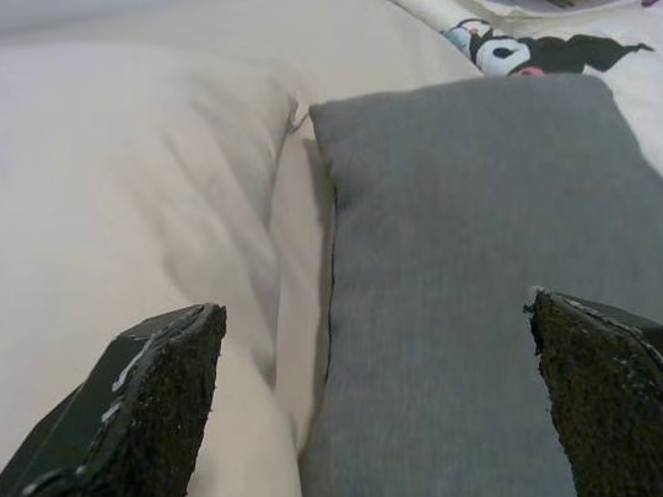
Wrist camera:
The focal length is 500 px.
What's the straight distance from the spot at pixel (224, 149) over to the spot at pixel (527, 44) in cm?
44.0 cm
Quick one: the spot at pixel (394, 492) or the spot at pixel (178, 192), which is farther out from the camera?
the spot at pixel (178, 192)
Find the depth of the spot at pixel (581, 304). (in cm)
9.4 cm
